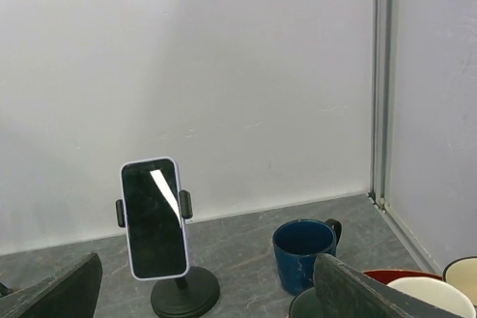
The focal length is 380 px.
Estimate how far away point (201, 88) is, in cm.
69.6
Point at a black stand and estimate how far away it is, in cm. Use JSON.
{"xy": [179, 300], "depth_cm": 58.1}
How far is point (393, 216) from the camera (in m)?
0.725
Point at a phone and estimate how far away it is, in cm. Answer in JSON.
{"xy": [151, 182], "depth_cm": 46.5}
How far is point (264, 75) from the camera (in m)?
0.686
